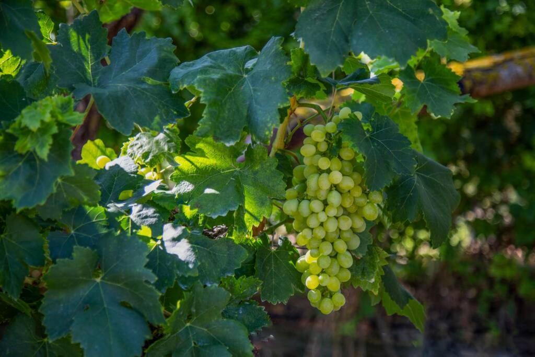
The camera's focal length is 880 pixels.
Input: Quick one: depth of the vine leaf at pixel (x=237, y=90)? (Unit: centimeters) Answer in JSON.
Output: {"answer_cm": 99}
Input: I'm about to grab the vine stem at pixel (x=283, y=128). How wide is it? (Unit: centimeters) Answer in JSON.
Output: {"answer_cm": 1}
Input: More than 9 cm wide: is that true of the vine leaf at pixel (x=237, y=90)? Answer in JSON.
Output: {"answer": true}
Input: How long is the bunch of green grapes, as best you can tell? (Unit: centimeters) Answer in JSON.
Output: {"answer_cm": 24}
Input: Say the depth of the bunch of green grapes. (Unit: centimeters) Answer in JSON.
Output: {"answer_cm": 102}
